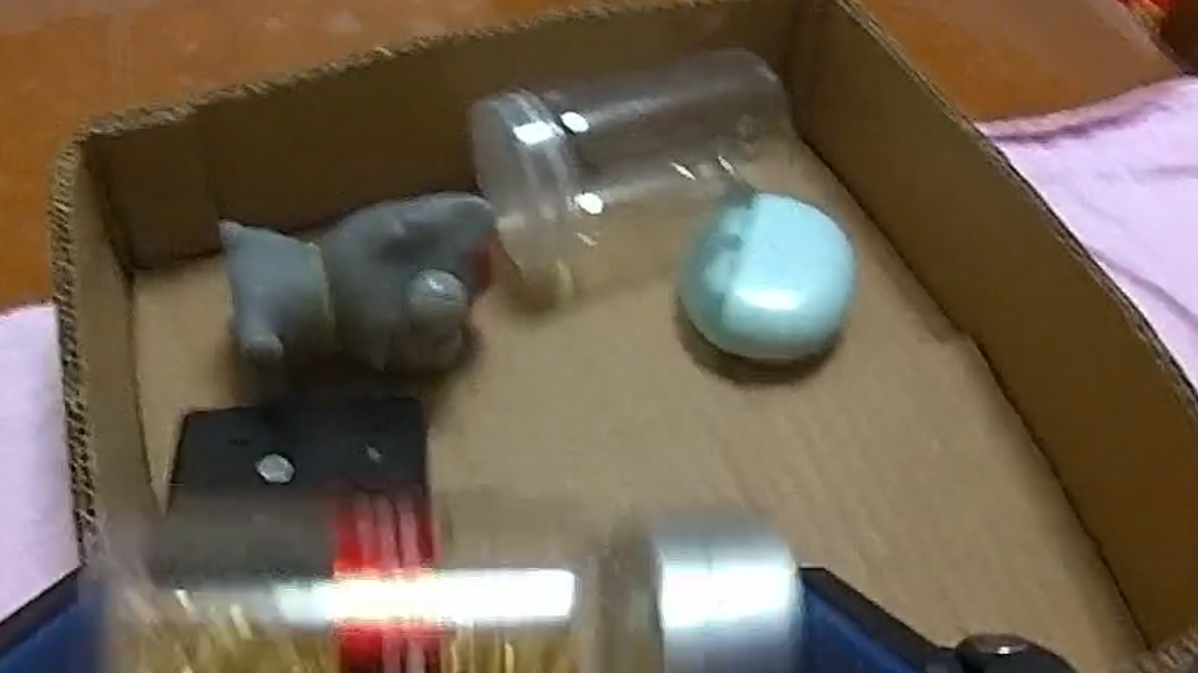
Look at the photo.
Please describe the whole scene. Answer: An open cardboard box sits on a pink cloth over a brown surface. Inside are a grey animal-like figure, an empty clear cylinder, a shiny pale teal rounded object and a black boxy item. In the foreground, a blurry clear container with a silver end and golden contents is close to the camera.
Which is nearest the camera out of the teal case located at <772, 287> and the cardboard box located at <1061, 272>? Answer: the cardboard box
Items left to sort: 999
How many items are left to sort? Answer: 999 items
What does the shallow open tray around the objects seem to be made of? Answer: Corrugated cardboard
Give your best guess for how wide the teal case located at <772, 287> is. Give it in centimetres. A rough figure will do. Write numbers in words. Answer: five centimetres
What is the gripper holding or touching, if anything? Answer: It seems to be holding a clear container with a silver lid and golden contents.
